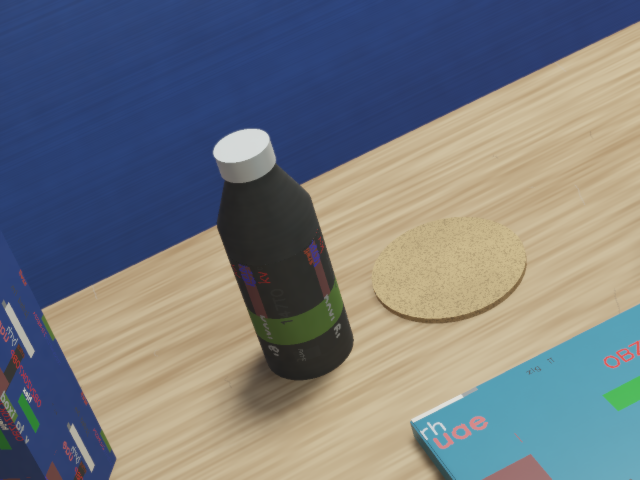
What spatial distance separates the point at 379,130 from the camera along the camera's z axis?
1.10 m

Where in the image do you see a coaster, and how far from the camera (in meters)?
(449, 270), 0.730 meters

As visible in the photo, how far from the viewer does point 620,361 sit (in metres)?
0.63

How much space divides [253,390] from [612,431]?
209mm

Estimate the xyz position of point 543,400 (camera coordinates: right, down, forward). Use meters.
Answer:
(0.114, 0.082, 0.618)

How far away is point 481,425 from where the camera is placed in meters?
0.61

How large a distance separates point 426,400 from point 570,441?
0.09 metres

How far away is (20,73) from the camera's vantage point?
0.93 metres

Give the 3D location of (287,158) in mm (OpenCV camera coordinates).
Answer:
(-29, -73, 1076)

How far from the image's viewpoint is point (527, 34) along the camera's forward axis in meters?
1.12

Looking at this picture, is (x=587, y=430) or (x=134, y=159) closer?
(x=587, y=430)

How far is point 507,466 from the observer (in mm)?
590

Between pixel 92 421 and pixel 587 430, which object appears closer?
pixel 587 430

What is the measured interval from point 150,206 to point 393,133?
23.6cm

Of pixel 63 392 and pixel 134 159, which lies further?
pixel 134 159

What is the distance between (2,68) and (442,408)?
47.9 centimetres

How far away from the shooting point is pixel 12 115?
3.107 ft

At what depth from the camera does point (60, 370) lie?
624 millimetres
